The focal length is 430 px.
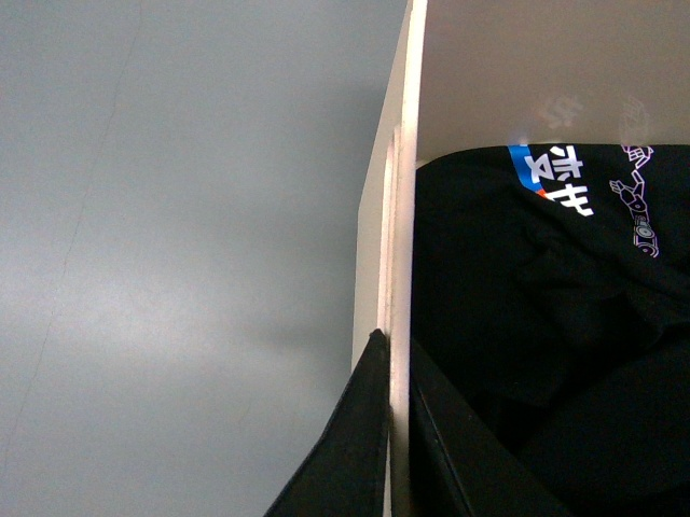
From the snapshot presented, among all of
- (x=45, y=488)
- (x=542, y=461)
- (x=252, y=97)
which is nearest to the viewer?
(x=542, y=461)

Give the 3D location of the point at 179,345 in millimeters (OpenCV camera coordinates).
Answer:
(-128, 62, 333)

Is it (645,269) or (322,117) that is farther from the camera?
(322,117)

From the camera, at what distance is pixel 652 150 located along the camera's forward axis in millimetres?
285

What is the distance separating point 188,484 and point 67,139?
300mm

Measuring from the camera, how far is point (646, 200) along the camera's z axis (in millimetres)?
279

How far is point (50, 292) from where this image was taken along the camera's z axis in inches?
13.17

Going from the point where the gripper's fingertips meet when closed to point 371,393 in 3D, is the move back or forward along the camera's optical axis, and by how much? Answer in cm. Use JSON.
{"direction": "back", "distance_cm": 2.7}

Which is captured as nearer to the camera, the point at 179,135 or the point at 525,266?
the point at 525,266

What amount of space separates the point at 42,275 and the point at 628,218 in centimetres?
42.9

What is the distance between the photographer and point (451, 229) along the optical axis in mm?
279

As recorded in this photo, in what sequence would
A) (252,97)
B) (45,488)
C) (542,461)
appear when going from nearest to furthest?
(542,461) → (45,488) → (252,97)

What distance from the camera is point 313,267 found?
1.149 feet

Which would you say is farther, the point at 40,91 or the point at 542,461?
the point at 40,91

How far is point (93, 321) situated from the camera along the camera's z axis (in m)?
0.333

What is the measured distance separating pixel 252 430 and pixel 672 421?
267 mm

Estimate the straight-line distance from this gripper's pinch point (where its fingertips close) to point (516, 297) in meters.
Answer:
0.195

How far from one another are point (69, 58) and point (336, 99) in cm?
24.1

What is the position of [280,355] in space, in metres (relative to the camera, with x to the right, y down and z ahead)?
(-0.049, 0.070, 0.332)

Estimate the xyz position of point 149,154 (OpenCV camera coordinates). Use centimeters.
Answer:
(-16.7, -9.4, 36.6)

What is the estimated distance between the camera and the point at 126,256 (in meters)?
0.346

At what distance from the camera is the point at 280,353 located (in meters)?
0.332

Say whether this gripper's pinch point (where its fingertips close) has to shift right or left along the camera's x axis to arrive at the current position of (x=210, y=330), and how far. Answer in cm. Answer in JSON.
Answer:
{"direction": "left", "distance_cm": 11.5}

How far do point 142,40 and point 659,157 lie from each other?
0.425 meters

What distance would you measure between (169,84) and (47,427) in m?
0.294

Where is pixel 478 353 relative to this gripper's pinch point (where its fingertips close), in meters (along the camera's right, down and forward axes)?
(0.071, 0.036, 0.161)

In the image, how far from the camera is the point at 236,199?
361mm
